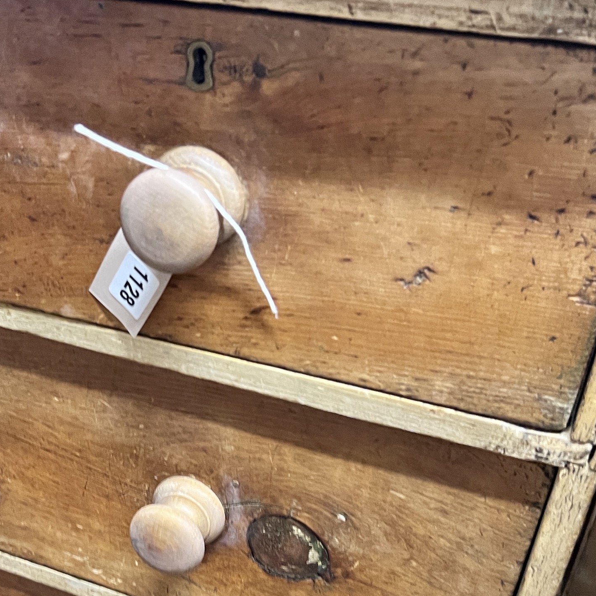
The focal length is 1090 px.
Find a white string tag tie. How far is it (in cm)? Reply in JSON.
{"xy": [210, 194], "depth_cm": 46.3}
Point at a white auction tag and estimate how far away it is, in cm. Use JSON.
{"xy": [128, 284], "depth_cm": 52.7}
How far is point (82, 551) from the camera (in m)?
0.655
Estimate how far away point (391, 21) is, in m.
0.433
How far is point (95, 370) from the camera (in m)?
0.583
